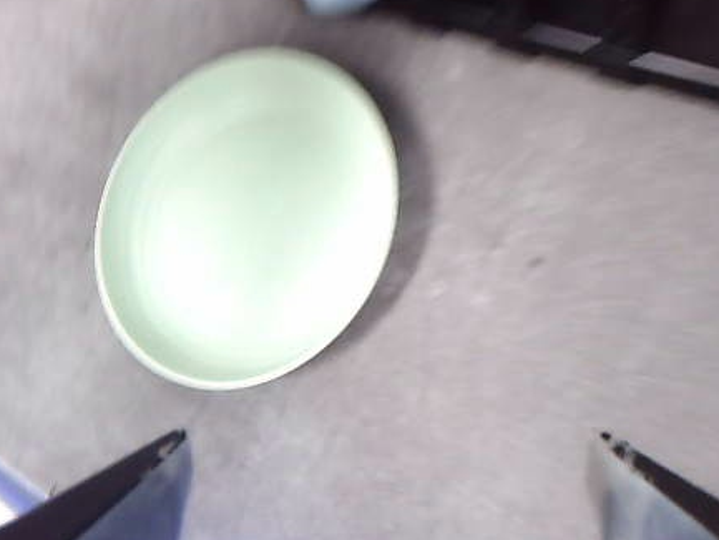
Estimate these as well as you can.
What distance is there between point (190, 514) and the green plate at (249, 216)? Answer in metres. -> I get 0.176 metres.
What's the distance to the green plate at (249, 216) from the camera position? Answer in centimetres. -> It's 45.7 centimetres away.
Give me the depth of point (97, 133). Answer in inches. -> Around 20.7 inches.
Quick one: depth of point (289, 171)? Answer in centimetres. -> Around 45.3 centimetres.
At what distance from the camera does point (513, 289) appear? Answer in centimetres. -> The depth is 37.8 centimetres.
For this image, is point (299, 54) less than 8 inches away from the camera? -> no
